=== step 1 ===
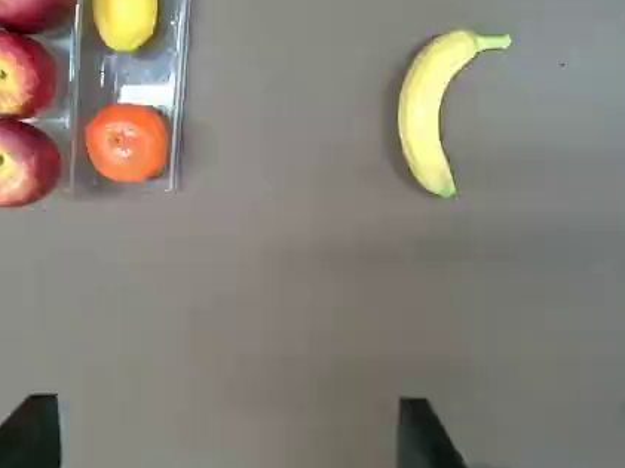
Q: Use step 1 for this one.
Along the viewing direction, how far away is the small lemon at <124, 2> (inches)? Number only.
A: 19.4
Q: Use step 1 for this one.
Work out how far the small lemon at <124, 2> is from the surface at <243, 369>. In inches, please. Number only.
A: 15.7
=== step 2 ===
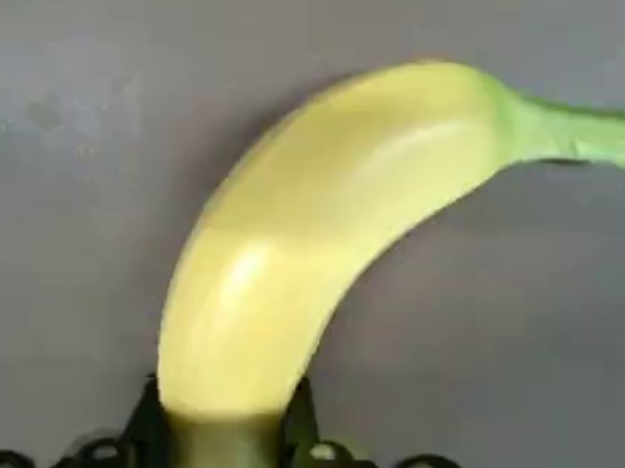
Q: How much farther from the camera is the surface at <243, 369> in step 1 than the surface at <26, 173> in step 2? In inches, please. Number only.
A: 19.4
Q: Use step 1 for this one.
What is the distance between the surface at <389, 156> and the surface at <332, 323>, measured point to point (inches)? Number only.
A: 7.6
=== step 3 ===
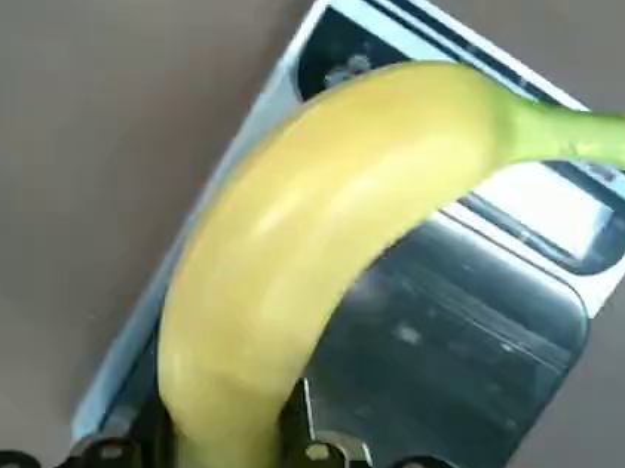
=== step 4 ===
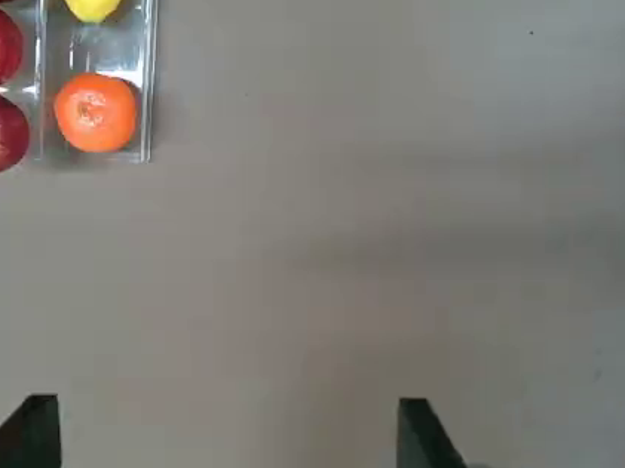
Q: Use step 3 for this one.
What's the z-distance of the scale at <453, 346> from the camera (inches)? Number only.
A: 8.0
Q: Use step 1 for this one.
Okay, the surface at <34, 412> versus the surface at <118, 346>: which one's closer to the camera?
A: surface at <34, 412>
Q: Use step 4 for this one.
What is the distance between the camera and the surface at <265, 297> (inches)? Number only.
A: 25.3
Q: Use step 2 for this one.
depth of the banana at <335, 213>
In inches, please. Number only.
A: 4.8
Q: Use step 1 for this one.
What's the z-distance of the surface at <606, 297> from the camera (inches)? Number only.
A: 26.0
